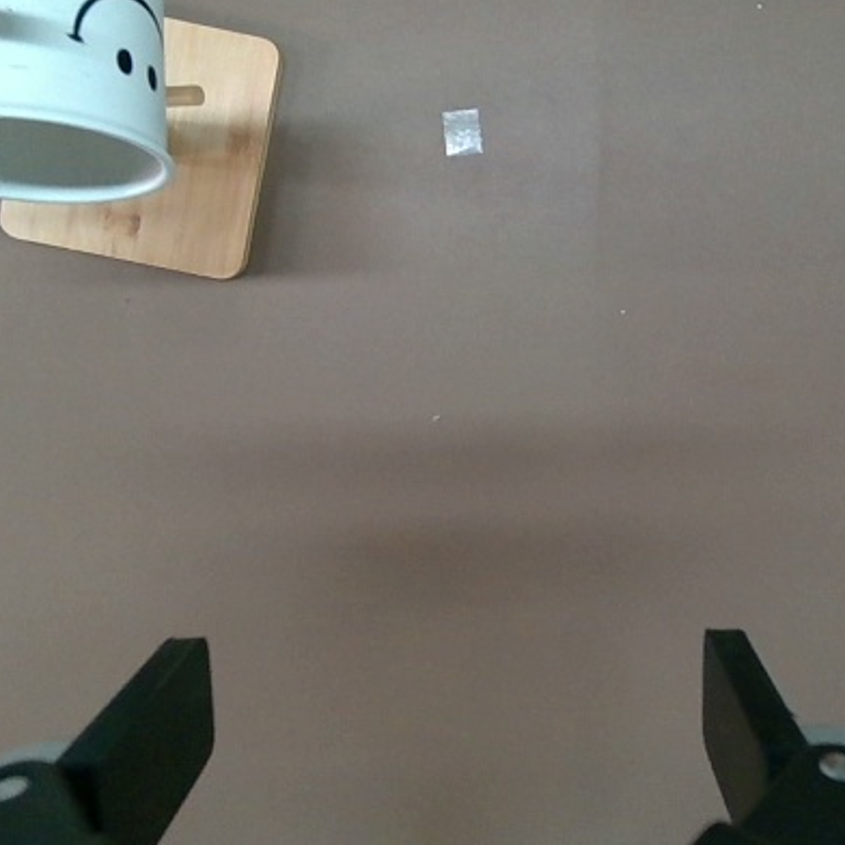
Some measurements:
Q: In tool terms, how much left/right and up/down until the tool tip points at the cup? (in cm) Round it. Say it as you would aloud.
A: Left: fifteen centimetres, up: fourteen centimetres
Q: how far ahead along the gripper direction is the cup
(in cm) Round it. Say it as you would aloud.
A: Eleven centimetres
